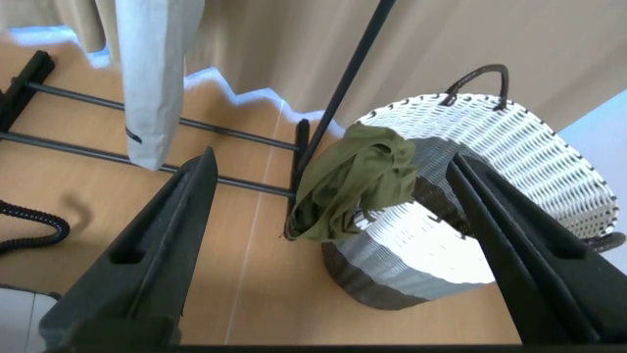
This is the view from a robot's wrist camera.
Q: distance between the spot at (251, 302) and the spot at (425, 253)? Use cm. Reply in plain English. That's roughly 41.9 cm.
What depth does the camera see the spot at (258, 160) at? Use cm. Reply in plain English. The camera is 88.9 cm from the spot at (258, 160).
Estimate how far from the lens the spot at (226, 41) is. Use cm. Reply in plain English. I'd estimate 88.3 cm.
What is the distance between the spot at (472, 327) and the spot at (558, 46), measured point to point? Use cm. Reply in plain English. The distance is about 76.2 cm.
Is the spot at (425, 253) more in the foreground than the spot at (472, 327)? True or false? True.
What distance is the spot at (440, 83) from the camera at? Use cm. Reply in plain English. Maybe 95.4 cm.
